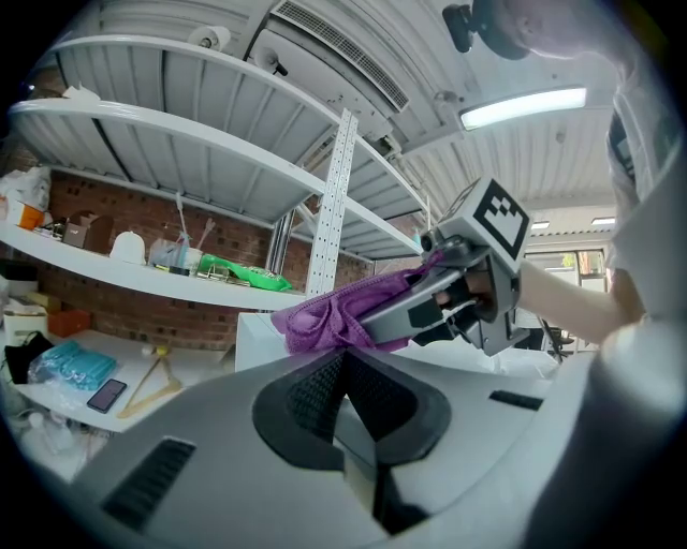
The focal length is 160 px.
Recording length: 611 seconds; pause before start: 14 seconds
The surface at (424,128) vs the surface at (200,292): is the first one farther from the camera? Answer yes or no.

yes

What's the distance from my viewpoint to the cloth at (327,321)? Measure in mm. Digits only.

125

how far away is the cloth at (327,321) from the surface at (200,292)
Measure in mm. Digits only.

370

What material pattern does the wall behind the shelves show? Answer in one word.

Brick

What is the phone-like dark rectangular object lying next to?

It is lying next to a wooden clothes hanger.

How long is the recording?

611 seconds

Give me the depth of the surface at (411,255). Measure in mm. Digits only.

1265

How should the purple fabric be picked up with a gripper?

Pinch a loose fold gently.

